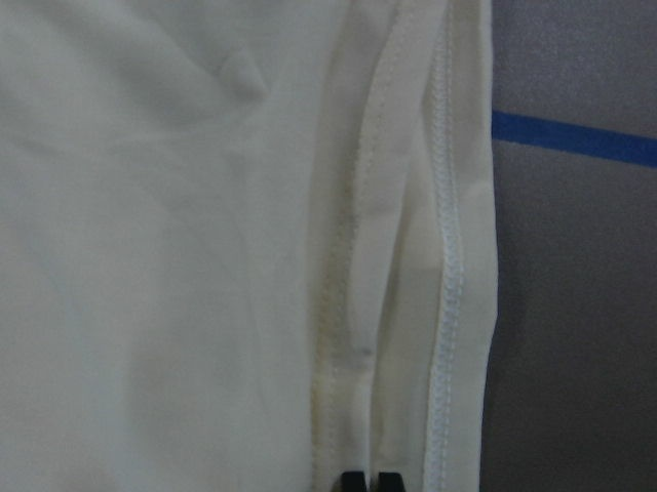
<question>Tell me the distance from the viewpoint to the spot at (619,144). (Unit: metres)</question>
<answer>0.162</answer>
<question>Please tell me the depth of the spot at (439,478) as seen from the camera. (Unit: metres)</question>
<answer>0.155</answer>
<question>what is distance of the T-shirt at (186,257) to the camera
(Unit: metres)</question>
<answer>0.165</answer>
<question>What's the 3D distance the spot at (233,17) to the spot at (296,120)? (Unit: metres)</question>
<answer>0.043</answer>
